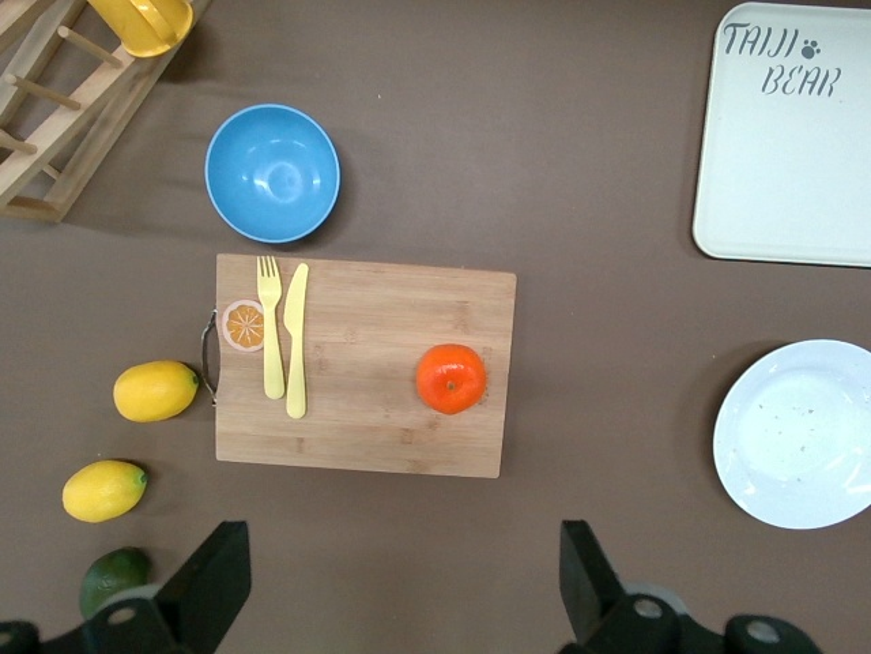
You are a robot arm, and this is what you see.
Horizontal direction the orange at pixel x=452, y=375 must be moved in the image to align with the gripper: left.
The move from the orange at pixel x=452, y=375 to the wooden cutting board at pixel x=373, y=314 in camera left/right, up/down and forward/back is 8.6 centimeters left, 6.4 centimeters up and 4.7 centimeters forward.
